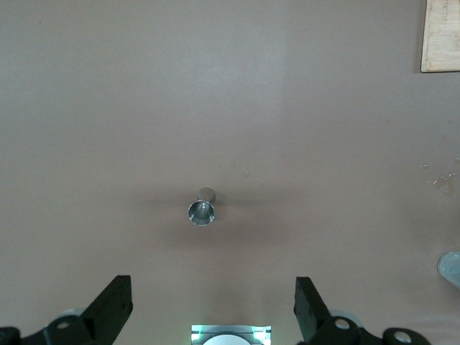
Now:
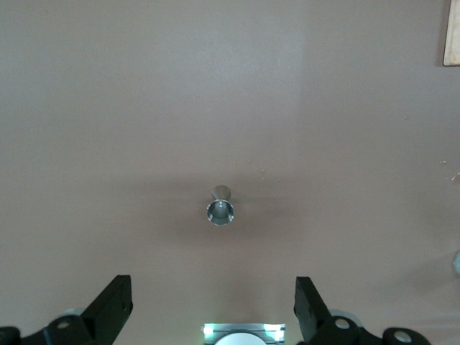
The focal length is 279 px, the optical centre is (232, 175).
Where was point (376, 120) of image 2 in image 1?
[357, 124]
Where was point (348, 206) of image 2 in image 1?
[332, 209]
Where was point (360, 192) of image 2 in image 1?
[343, 195]
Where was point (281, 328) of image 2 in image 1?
[267, 331]
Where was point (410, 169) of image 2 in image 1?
[392, 173]
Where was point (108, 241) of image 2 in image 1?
[97, 242]
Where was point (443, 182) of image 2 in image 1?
[425, 186]
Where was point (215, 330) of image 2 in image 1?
[202, 332]
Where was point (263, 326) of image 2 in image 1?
[249, 328]
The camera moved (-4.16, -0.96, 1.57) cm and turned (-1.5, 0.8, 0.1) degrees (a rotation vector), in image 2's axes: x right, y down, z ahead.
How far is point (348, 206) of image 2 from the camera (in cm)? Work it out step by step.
In image 1: (332, 209)
Lens distortion: small
Corrected for the turn = (332, 209) rotated by (1.5, -0.8, -0.1) degrees = (327, 201)
Disparity in x = 327 - 348 = -21 px
Pixels from centre = 327 - 232 = 95 px
Depth = (focal length * move right - pixels from centre * move ahead) / disparity = (279 * (-4.16) - 95 * 1.57) / (-21) = (-1160.64 - 149.15) / (-21) = -1309.79 / (-21) = 62.4 cm
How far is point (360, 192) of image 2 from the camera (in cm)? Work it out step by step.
In image 1: (343, 195)
Lens distortion: small
Corrected for the turn = (343, 195) rotated by (1.5, -0.8, -0.1) degrees = (338, 187)
Disparity in x = 338 - 360 = -22 px
Pixels from centre = 338 - 232 = 106 px
Depth = (focal length * move right - pixels from centre * move ahead) / disparity = (279 * (-4.16) - 106 * 1.57) / (-22) = (-1160.64 - 166.42) / (-22) = -1327.06 / (-22) = 60.3 cm
